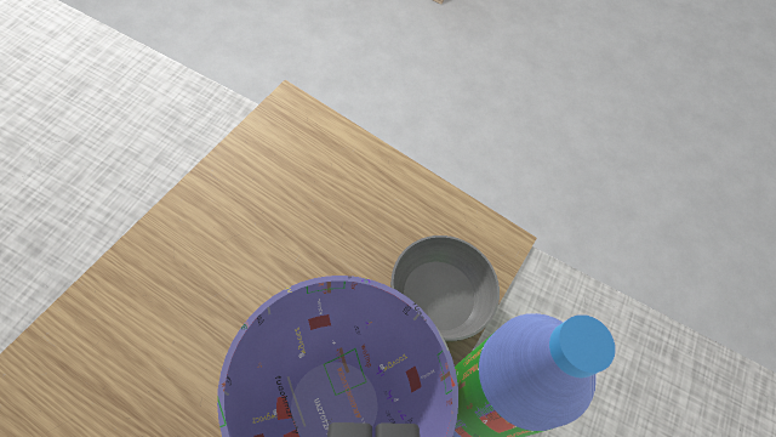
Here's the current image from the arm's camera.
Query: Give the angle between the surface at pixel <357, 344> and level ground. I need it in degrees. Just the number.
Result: 50
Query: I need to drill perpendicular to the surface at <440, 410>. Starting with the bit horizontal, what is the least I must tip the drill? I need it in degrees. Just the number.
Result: 15
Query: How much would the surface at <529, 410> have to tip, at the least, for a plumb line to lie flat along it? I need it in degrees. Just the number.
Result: 28
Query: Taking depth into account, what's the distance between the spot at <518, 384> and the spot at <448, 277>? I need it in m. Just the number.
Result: 0.190
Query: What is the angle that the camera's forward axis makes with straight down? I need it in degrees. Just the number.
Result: 28
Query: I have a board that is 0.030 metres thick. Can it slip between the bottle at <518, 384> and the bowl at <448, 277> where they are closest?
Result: No.
